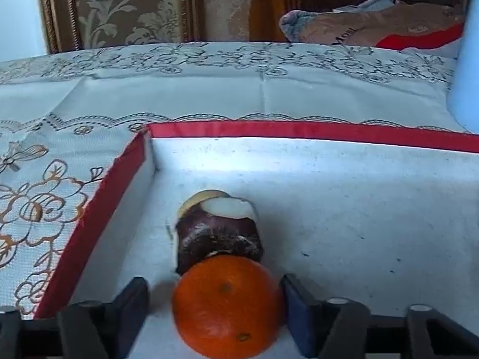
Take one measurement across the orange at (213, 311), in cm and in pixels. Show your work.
True span: about 4.1 cm
Edge pixels: (175, 321), (281, 294)
Span in the image = sqrt((281 - 175)^2 + (321 - 294)^2) = 109 px
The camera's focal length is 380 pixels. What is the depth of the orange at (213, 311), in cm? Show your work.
Depth = focal length * true span / span in the image = 380 * 4.1 / 109 = 14.3 cm
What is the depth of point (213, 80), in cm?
39.3
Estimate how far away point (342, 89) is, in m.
0.369
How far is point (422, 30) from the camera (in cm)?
108.4
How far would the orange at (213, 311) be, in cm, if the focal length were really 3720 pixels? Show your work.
Depth = focal length * true span / span in the image = 3720 * 4.1 / 109 = 139.9 cm
